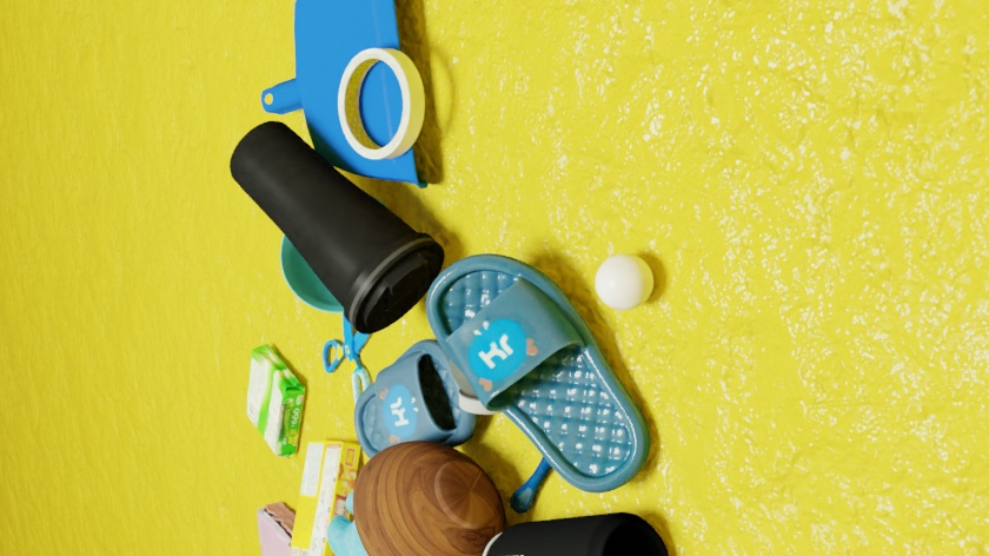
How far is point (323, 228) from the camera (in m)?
0.94
